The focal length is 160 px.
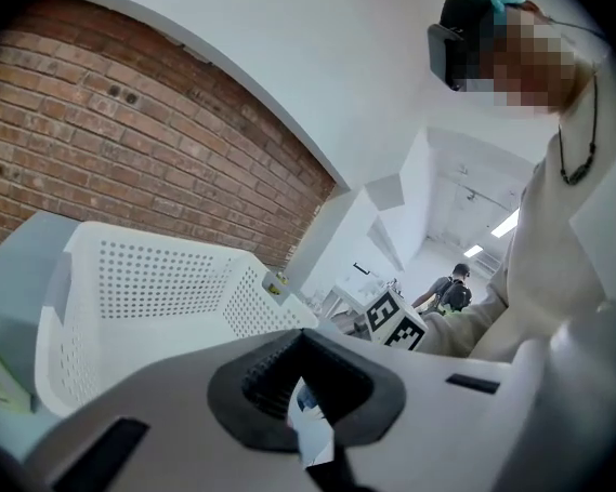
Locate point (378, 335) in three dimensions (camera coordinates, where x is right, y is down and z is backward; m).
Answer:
(0.095, 0.120, -0.193)

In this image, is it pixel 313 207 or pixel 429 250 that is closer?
pixel 313 207

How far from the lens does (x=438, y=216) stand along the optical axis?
3697mm

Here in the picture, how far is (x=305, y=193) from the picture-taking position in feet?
3.124

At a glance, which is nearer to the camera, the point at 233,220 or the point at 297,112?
the point at 297,112

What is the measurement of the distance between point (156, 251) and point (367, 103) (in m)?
1.117

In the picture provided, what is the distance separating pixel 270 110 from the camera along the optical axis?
1.887ft

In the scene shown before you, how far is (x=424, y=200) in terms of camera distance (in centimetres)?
254.6

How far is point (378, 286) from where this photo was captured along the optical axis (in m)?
2.100

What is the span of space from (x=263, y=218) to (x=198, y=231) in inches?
13.07

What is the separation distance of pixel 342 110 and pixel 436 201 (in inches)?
150.47

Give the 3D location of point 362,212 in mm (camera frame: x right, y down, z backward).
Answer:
(377, -235, -1097)

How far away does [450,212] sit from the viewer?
10.369 feet

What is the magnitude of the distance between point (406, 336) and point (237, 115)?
2.700 feet

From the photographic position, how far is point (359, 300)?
149.7 cm

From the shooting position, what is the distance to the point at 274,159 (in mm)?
716

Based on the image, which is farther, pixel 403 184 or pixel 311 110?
pixel 403 184

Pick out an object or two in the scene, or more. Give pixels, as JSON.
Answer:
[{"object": "basket", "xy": [140, 292]}]
